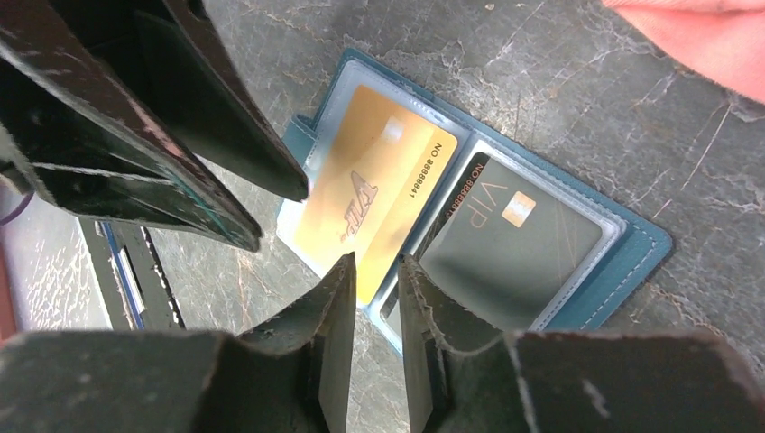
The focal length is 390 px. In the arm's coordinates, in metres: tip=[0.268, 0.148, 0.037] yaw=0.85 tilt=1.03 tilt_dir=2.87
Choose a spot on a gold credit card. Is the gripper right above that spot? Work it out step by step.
Gold credit card: at (391, 151)
Spot straight below the gripper: (417, 254)
Offset right in the picture ≈ -0.005 m
Offset up in the picture ≈ 0.045 m
Picture right, in the arm's axes = (cos(yaw), sin(yaw)) = (cos(0.85), sin(0.85)) = (0.660, 0.751)
Picture up, in the arm's axes = (-sin(yaw), cos(yaw)) = (-0.751, 0.660)
Move = offset right · picture right + offset up · picture up = -0.005 · (0.660, 0.751) + 0.045 · (-0.751, 0.660) = (-0.037, 0.026) m
Goal = tip + move = (0.268, 0.148) + (-0.037, 0.026) = (0.231, 0.174) m
Length of the move = √((-0.037)² + 0.026²) = 0.045 m
Lined up (within 0.02 m)? 0.045 ≥ 0.02, so no
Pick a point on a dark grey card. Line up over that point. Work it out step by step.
Dark grey card: at (511, 247)
Spot straight below the gripper: (417, 254)
Offset right in the picture ≈ 0.043 m
Offset up in the picture ≈ 0.006 m
Picture right, in the arm's axes = (cos(yaw), sin(yaw)) = (cos(0.85), sin(0.85)) = (0.660, 0.751)
Picture up, in the arm's axes = (-sin(yaw), cos(yaw)) = (-0.751, 0.660)
Move = offset right · picture right + offset up · picture up = 0.043 · (0.660, 0.751) + 0.006 · (-0.751, 0.660) = (0.024, 0.036) m
Goal = tip + move = (0.268, 0.148) + (0.024, 0.036) = (0.292, 0.184) m
Length of the move = √(0.024² + 0.036²) = 0.043 m
Already lined up (within 0.02 m)? 0.043 ≥ 0.02, so no
